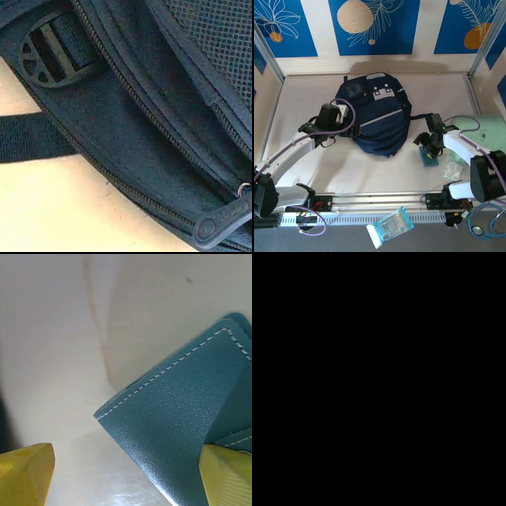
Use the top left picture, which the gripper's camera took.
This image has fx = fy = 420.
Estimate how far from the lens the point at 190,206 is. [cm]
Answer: Maybe 18.0 cm.
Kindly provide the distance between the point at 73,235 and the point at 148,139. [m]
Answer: It's about 0.072 m.
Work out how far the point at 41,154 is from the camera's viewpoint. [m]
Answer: 0.226 m from the camera.
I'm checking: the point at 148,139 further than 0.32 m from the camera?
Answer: no
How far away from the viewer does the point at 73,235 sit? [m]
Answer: 0.227 m, roughly.
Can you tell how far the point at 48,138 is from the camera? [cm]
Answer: 22.5 cm, roughly.
